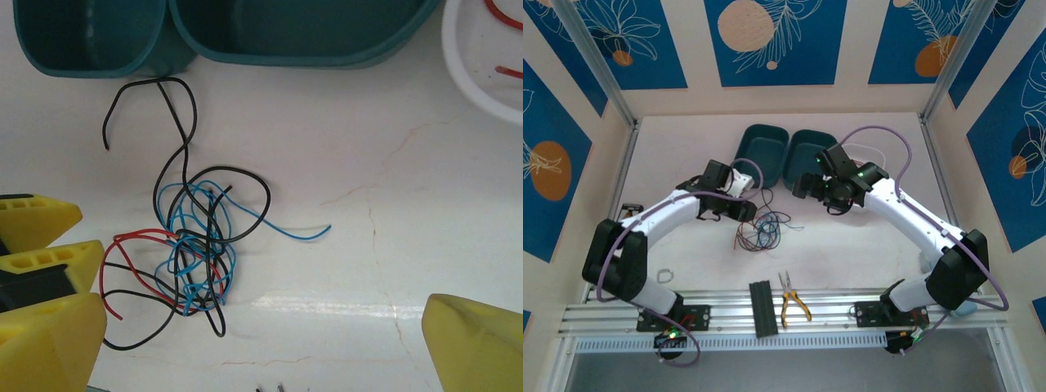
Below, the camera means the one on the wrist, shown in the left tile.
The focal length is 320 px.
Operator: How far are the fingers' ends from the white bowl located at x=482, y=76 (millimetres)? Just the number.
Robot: 199
